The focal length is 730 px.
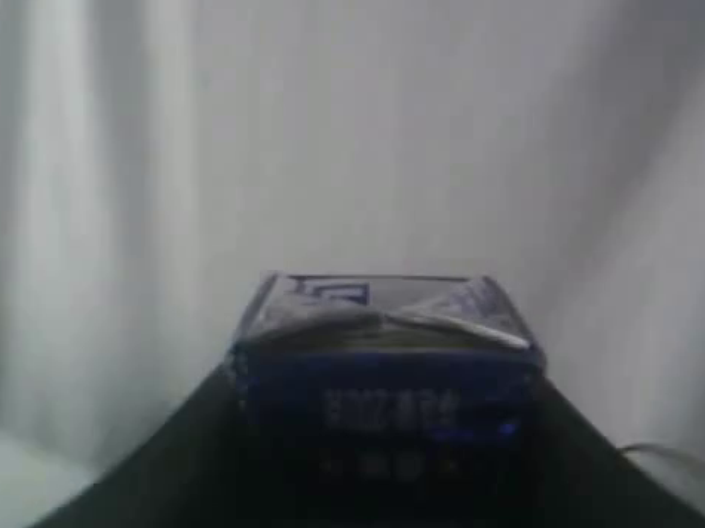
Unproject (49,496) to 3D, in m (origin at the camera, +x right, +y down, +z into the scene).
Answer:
(-0.339, 0.259, 0.854)

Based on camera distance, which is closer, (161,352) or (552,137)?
(552,137)

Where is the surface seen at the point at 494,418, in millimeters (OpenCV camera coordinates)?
(19, 21, 98)

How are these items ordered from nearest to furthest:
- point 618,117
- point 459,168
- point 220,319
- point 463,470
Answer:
point 463,470 < point 618,117 < point 459,168 < point 220,319

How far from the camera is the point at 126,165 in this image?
0.985 meters

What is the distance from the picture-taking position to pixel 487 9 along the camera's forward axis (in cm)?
64.6

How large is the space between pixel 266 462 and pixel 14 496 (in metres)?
0.885

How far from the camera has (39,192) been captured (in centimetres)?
111.1

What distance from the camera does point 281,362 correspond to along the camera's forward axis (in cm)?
9.5

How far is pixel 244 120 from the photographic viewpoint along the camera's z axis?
0.850 m

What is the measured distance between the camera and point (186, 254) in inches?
37.34

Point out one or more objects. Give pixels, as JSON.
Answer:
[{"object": "small blue-white packet", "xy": [382, 332]}]

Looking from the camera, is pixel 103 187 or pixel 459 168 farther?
pixel 103 187

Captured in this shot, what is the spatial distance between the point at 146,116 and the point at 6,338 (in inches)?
20.10

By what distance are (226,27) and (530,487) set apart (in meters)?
0.832

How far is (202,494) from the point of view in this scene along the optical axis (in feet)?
0.270

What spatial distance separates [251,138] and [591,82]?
40.0 centimetres

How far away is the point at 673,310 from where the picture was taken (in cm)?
61.2
